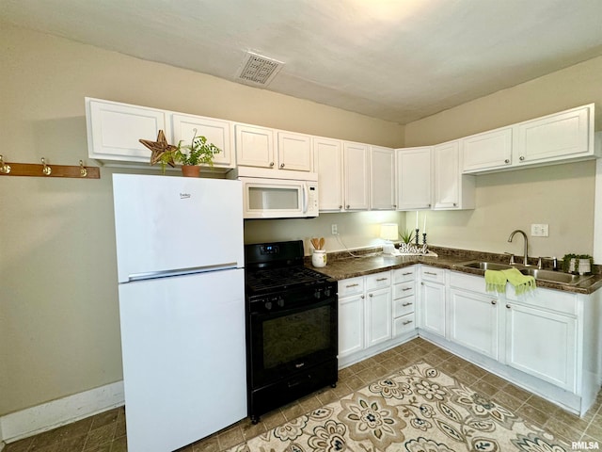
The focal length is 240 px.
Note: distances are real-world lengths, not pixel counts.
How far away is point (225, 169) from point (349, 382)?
2237 mm

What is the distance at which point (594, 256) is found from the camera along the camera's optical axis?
206 centimetres

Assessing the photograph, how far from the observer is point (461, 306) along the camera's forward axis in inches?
95.3

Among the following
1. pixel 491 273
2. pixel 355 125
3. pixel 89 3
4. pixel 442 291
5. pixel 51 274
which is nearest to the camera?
pixel 89 3

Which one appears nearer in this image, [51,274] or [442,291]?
[51,274]

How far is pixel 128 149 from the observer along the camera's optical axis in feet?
5.49

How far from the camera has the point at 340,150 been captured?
2611 mm

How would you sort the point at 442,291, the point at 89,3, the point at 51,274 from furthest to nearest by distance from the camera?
the point at 442,291 → the point at 51,274 → the point at 89,3

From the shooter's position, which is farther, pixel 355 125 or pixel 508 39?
pixel 355 125

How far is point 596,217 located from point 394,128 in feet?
7.73

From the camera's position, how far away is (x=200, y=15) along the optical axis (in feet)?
5.10

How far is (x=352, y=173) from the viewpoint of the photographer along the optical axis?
2719 mm

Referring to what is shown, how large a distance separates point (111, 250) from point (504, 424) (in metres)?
3.23

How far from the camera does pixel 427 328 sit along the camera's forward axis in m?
2.75

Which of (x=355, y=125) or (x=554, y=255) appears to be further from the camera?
(x=355, y=125)

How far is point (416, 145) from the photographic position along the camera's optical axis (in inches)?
137

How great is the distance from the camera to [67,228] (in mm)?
1797

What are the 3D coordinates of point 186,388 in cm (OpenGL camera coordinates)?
(-74, -106, -154)

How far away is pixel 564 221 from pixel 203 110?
3.53m

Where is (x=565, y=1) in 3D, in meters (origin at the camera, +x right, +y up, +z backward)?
(1.62, 1.37, -1.45)

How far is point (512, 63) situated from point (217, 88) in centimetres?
268

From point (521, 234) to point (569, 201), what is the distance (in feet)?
1.54

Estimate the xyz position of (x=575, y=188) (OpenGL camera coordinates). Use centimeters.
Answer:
(248, 34, -214)
